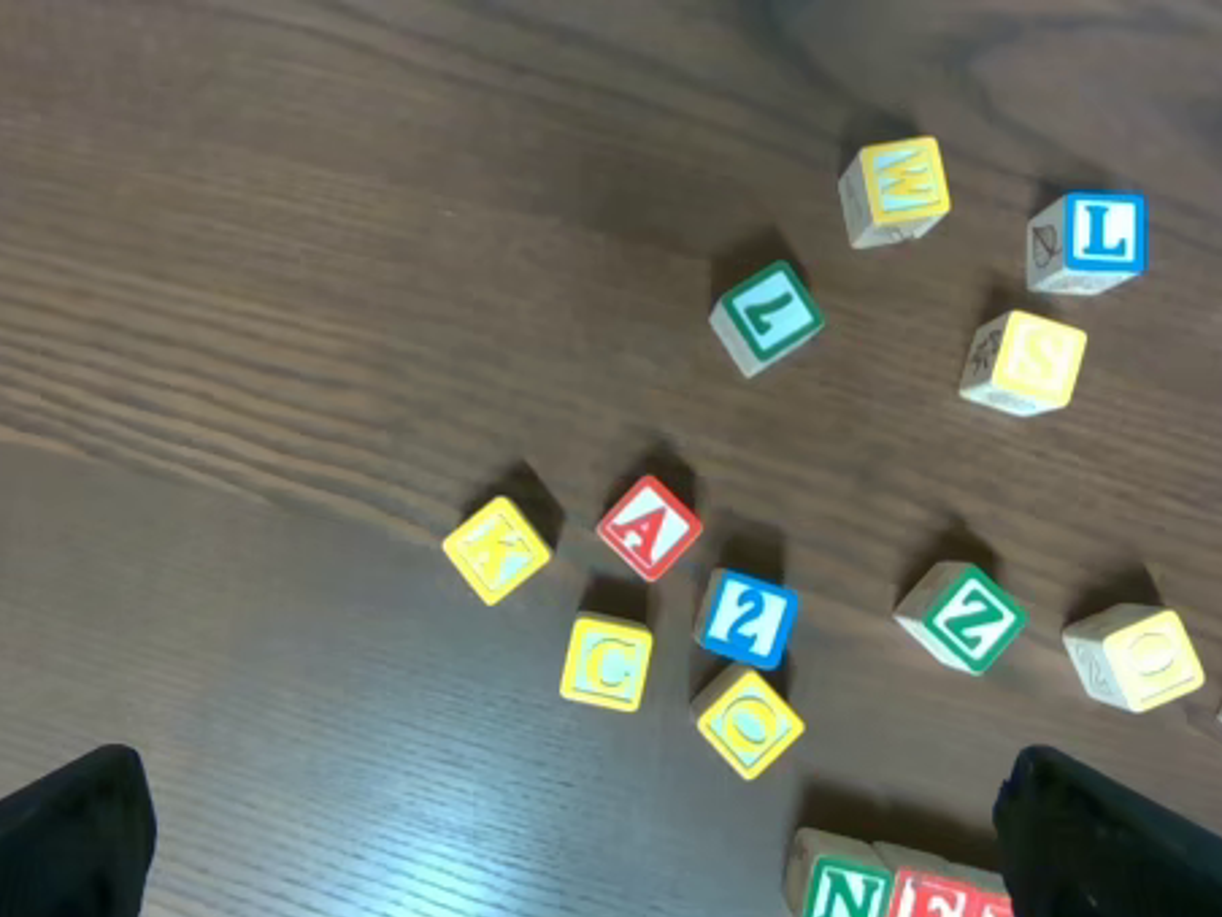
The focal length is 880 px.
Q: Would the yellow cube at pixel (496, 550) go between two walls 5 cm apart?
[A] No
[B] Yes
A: B
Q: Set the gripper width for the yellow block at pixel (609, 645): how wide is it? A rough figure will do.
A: 3 cm
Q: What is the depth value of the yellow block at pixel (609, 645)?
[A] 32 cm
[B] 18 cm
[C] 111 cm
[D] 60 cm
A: A
